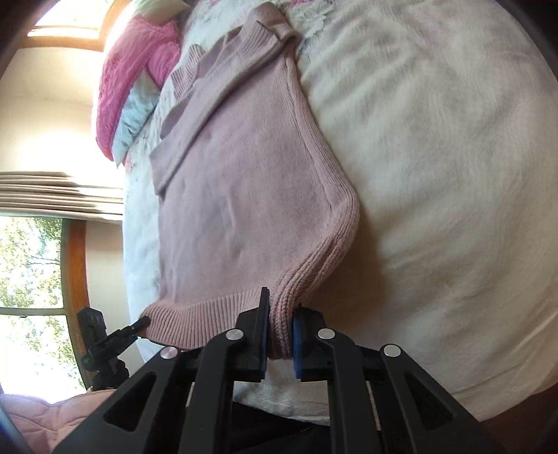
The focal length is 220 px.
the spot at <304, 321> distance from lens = 9.1 centimeters.
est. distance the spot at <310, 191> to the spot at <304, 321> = 11.8 centimeters.
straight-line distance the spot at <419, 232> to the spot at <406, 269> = 2.7 centimeters.
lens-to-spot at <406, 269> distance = 12.8 centimeters.
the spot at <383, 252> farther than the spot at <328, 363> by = 7.2 centimeters.
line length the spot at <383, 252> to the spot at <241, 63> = 32.9 centimeters.
